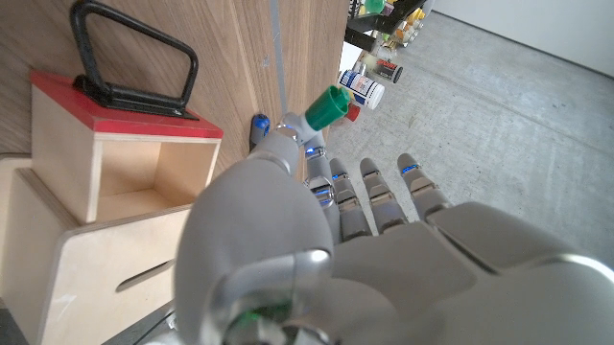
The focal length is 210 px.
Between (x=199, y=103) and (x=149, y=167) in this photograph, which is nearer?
(x=149, y=167)

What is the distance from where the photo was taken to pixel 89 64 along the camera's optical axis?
156 millimetres

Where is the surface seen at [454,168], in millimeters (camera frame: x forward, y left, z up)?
(1084, -745, 69)

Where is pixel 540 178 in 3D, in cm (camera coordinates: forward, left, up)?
(107.3, -117.4, 2.0)

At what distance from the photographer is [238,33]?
0.30 metres

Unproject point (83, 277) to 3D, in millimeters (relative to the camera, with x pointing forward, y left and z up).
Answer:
(171, 180, -70)

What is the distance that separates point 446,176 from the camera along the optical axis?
3.470ft

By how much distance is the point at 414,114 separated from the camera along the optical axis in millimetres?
1249

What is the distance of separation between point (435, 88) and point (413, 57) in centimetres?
31.6

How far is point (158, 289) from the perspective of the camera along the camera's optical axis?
0.26m

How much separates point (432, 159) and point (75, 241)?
125.7cm

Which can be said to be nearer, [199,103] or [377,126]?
[199,103]

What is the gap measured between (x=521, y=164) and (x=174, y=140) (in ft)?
5.04

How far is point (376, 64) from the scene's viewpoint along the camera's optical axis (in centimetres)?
114.9

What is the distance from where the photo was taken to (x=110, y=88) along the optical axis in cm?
17.0

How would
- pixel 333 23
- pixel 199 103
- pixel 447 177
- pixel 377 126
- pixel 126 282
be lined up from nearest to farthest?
pixel 126 282
pixel 199 103
pixel 333 23
pixel 447 177
pixel 377 126

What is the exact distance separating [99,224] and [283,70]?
0.37 m

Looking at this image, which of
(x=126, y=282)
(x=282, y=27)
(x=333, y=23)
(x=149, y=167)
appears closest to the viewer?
(x=126, y=282)

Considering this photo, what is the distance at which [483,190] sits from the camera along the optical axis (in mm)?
1029

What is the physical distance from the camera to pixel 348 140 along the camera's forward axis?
1.14 metres

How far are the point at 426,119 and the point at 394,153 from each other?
33.1 centimetres

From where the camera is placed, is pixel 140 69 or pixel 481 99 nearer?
pixel 140 69

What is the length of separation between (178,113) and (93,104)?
66mm
